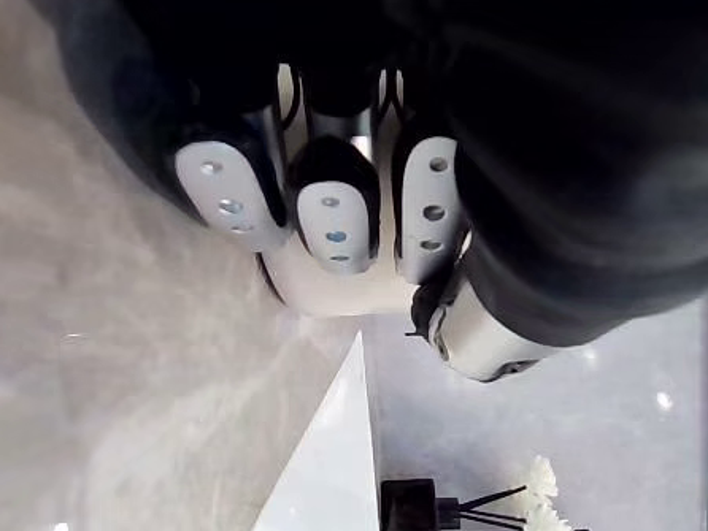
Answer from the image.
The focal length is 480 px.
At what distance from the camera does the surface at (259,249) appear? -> 129 mm.
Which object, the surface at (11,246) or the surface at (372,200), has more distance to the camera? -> The surface at (372,200).
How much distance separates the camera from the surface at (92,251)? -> 84 mm.
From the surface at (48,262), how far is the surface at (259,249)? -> 58 mm.
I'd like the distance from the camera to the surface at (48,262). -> 74 mm.
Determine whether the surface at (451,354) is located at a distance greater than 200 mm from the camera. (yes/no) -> No.
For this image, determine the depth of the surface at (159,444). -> 101 mm.
